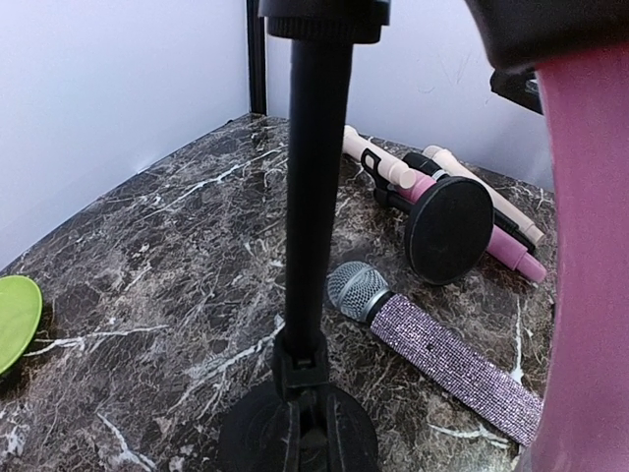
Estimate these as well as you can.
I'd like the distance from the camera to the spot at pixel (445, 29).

The camera sees the spot at pixel (445, 29) at a depth of 50.8 cm.

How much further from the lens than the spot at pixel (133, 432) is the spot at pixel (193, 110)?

The camera's distance to the spot at pixel (193, 110) is greater than its distance to the spot at pixel (133, 432) by 41.6 cm.

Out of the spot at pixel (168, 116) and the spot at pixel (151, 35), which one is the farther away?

Depth comparison of the spot at pixel (168, 116) and the spot at pixel (151, 35): the farther is the spot at pixel (168, 116).

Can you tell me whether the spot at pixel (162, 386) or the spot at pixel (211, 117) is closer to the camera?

Of the spot at pixel (162, 386) and the spot at pixel (211, 117), the lower depth value goes to the spot at pixel (162, 386).

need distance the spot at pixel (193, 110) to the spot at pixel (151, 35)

Measured in 3D, the distance from the spot at pixel (193, 110) to the spot at pixel (151, 35) is 18.5 cm.

